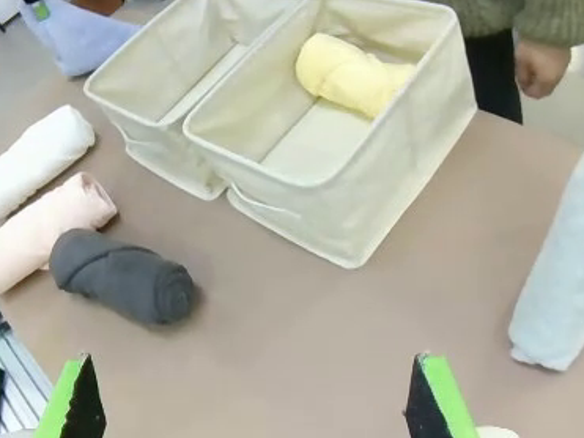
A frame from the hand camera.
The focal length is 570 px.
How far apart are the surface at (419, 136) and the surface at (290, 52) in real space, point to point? About 22.0 cm.
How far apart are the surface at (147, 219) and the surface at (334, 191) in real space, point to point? About 33.5 cm.
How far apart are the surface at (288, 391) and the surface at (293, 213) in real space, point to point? About 18.0 cm.
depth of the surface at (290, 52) About 71.5 cm.
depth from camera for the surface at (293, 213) About 57.9 cm.
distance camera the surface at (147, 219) About 76.0 cm.
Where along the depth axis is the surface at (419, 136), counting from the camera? About 59.8 cm.
